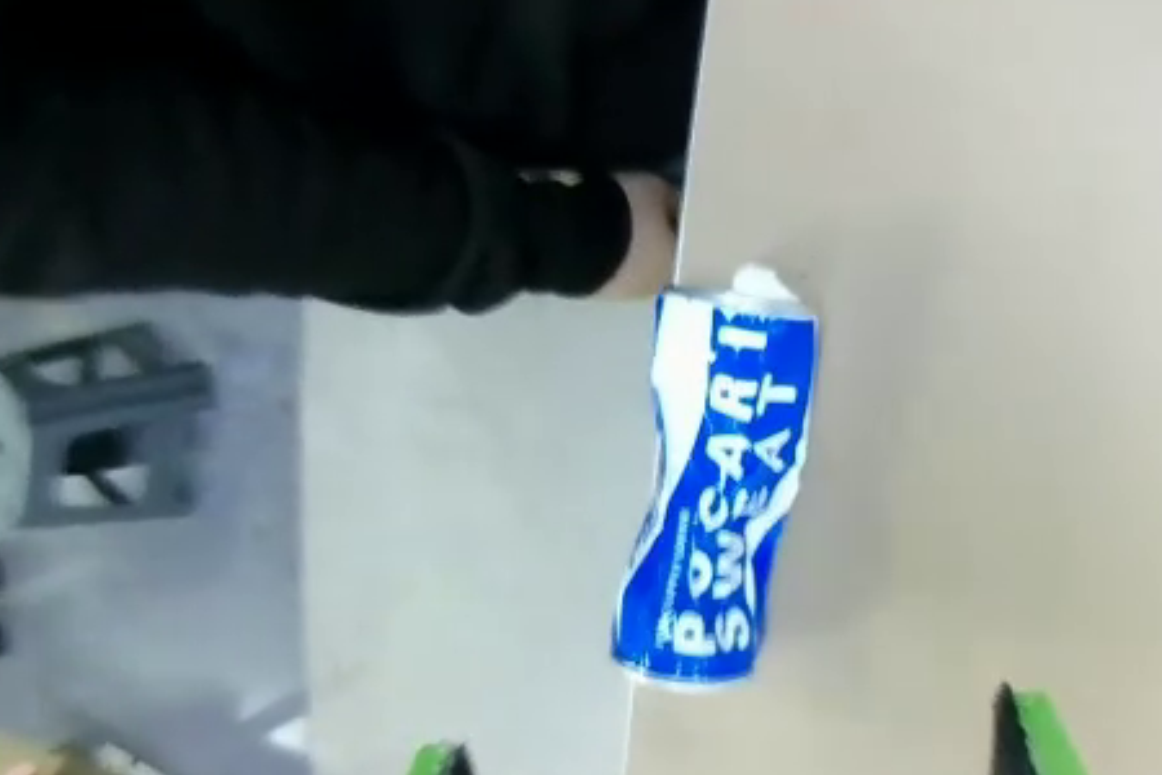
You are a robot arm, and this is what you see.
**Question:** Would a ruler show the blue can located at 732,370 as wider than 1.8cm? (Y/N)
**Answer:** Y

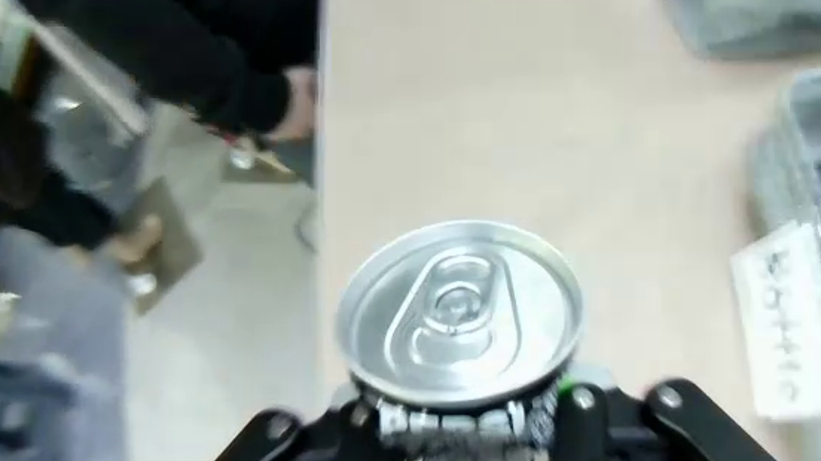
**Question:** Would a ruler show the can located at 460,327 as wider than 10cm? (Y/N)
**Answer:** N

